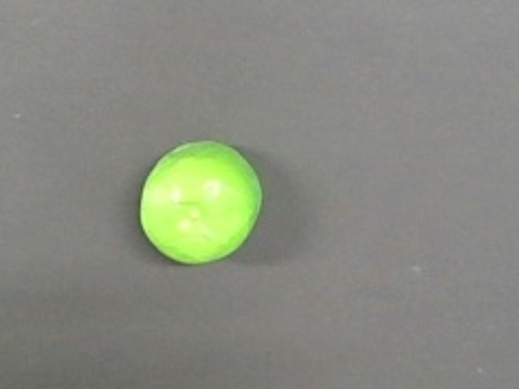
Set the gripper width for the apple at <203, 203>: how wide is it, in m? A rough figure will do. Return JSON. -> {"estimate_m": 0.08}
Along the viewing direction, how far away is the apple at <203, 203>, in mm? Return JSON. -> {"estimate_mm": 515}
